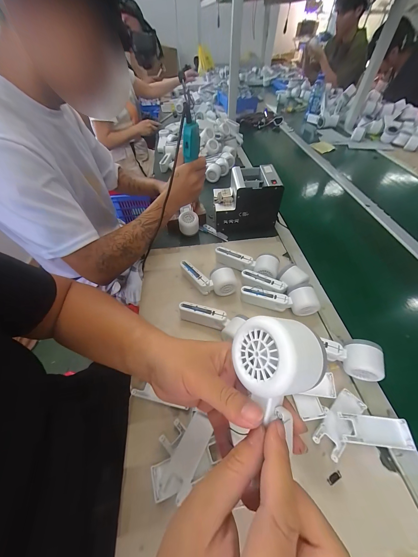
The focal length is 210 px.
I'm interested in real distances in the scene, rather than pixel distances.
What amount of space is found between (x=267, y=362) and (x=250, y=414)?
0.141ft

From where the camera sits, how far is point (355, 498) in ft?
0.947

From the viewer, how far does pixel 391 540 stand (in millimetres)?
264

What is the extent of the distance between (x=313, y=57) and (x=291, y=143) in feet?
2.516

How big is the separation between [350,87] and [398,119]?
14.61 inches

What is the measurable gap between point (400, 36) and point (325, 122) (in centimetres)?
55.1

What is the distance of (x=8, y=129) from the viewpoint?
1.214 ft

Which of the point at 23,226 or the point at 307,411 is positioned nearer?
the point at 307,411

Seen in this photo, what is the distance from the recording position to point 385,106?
3.643 feet

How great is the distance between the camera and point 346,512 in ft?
0.919

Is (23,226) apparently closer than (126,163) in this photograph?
Yes

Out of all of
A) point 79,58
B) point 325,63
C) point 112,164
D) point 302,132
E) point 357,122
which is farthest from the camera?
point 325,63

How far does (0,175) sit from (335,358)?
0.687 m

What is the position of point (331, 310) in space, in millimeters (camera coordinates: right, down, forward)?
(275, 73, 466)

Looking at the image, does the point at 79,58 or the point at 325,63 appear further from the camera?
the point at 325,63

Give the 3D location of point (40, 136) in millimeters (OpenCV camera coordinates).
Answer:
(-351, -297, 435)

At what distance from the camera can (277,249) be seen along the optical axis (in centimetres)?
60.5

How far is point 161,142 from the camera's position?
106.2cm

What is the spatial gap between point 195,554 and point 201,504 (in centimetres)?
1.9

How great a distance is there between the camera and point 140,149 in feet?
4.408

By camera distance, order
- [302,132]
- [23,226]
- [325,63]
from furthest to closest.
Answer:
[325,63], [302,132], [23,226]

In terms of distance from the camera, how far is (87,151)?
621 millimetres

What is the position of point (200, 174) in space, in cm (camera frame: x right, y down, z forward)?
(-2.0, -26.1, 52.0)
